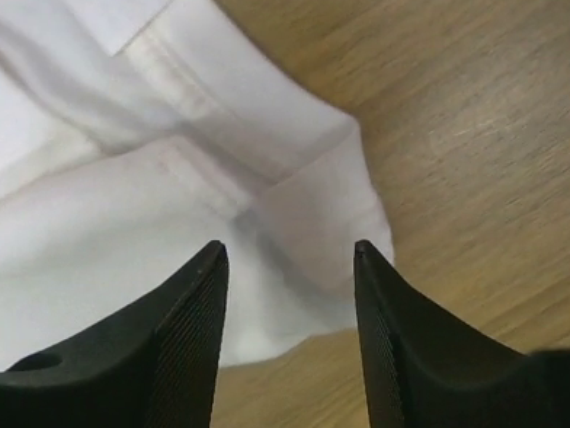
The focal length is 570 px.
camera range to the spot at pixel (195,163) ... 6.9in
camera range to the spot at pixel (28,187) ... 7.4in
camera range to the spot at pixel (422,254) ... 7.5in
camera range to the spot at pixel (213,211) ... 7.1in
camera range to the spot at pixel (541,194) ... 7.1in
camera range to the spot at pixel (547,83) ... 6.6in
